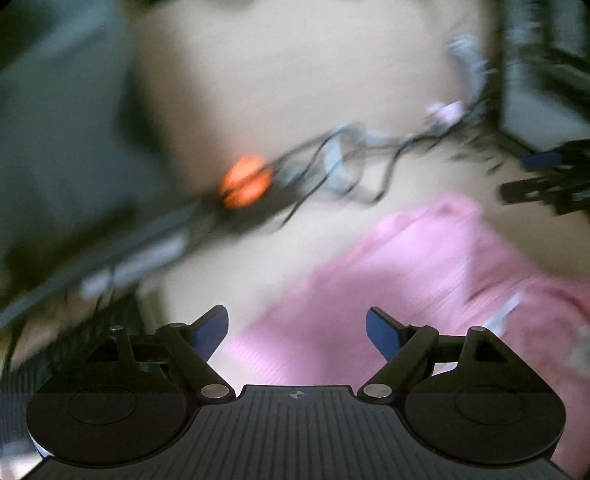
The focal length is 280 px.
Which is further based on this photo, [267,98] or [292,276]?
[267,98]

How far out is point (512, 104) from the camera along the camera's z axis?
31.0cm

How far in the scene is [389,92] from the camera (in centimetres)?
37.5

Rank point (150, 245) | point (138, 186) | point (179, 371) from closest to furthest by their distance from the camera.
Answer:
point (179, 371) → point (138, 186) → point (150, 245)

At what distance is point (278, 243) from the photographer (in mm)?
304

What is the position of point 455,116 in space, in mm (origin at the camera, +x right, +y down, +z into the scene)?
(277, -222, 387)

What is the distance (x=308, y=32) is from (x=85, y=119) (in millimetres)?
284

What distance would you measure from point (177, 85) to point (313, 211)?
232mm

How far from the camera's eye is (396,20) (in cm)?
29.4

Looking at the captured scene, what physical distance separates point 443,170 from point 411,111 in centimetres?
14.1

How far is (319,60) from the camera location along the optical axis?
31.5cm

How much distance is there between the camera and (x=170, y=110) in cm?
29.2

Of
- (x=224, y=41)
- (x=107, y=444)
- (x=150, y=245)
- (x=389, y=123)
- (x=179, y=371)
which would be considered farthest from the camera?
(x=389, y=123)

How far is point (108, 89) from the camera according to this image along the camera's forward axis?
159 mm

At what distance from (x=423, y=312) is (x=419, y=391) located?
15.6cm

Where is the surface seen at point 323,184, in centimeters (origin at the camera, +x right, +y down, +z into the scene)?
(3.6, -7.9, 36.0)

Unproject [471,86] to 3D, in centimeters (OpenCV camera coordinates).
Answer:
(32.9, -29.4, 37.9)

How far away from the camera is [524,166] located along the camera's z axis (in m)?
0.318

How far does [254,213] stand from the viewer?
347 mm

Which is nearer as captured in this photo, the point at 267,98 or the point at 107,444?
the point at 107,444

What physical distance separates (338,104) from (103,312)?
1.323ft

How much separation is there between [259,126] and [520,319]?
37.3 cm

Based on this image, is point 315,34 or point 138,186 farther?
point 315,34
